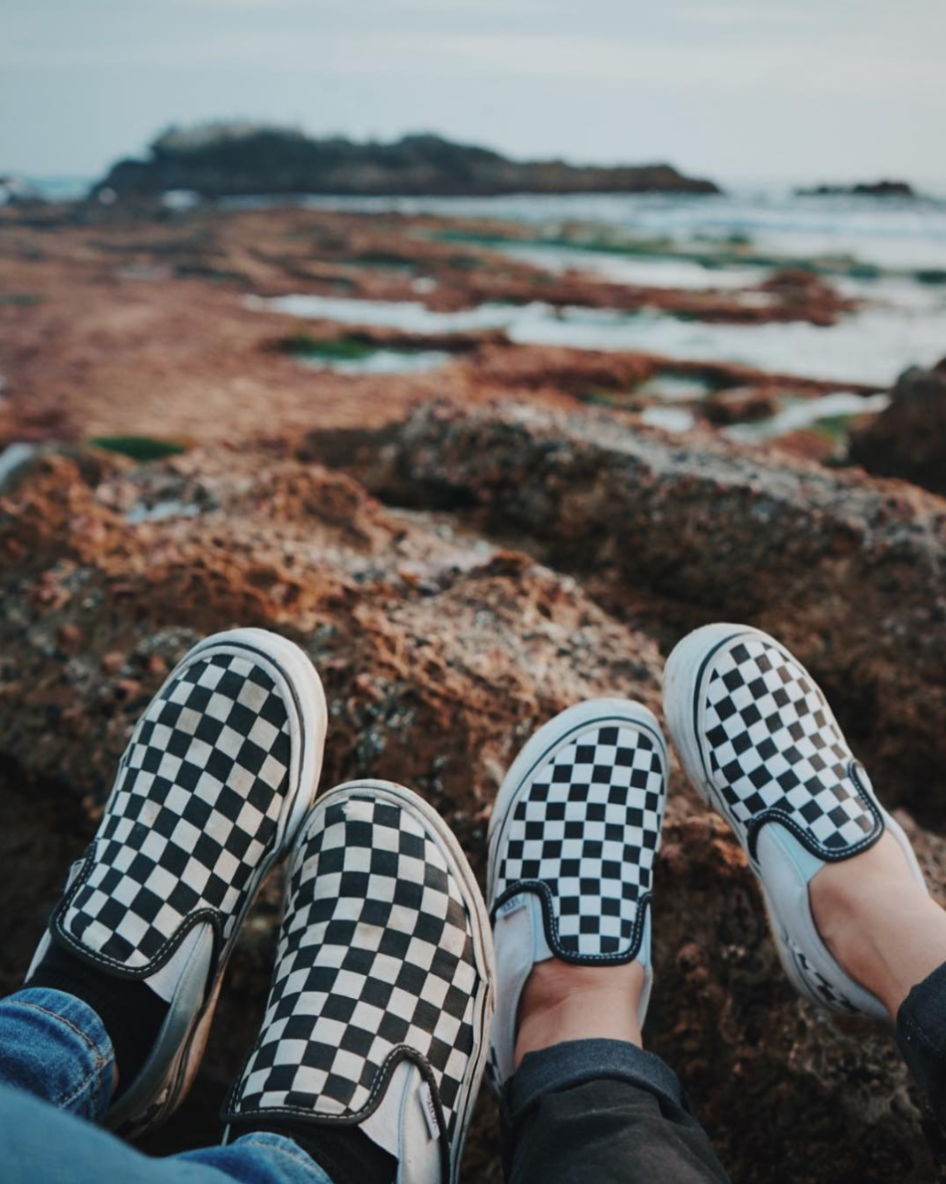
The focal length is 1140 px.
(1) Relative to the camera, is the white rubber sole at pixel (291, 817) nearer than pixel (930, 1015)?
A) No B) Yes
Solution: A)
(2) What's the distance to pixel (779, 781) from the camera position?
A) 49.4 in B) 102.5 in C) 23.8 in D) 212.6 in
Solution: C)
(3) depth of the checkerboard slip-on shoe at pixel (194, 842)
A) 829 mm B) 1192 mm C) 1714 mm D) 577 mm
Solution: D)
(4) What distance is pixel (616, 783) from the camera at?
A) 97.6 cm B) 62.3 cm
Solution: B)
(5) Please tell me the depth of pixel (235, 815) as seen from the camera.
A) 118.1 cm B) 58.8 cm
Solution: B)
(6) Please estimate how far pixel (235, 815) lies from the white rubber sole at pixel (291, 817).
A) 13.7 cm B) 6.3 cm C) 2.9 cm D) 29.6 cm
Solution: C)
